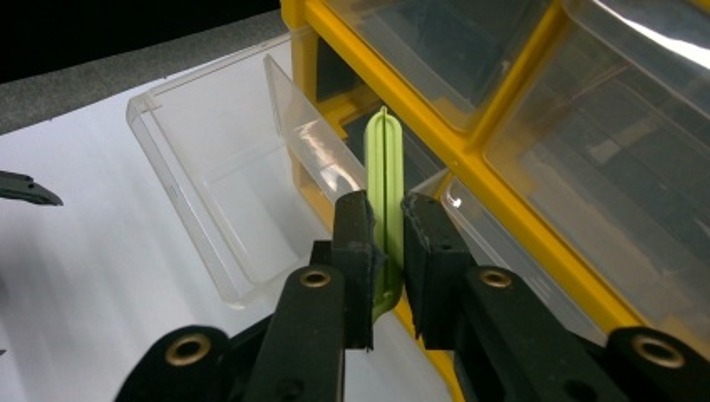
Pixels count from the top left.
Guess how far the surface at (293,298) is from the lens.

6.4 cm.

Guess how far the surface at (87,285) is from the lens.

31.7 cm.

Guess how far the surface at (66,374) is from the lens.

28.4 cm.

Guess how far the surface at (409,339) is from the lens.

32.3 cm.

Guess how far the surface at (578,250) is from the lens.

13.6 cm.

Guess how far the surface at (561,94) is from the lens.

12.2 cm.

